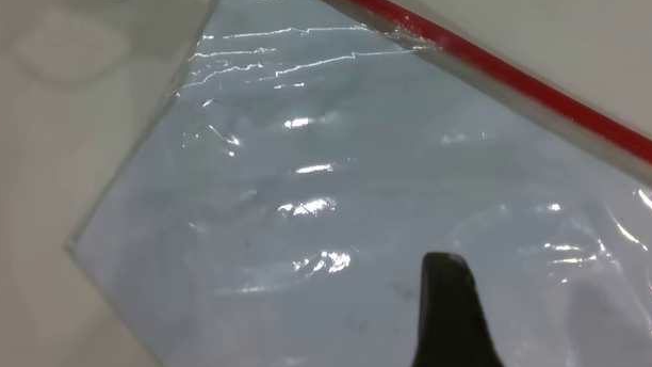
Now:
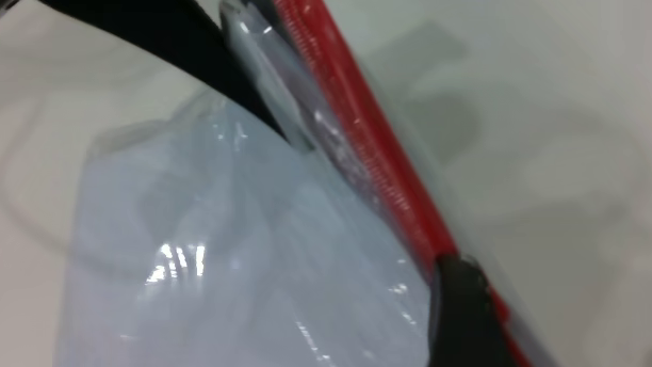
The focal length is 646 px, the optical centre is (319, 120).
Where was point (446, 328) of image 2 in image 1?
on the gripper
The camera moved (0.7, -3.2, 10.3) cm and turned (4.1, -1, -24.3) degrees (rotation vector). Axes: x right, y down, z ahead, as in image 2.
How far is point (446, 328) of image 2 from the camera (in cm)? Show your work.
Match in image 1: it moves with the camera, so can't triangulate
Estimated depth ≈ 9.5 cm
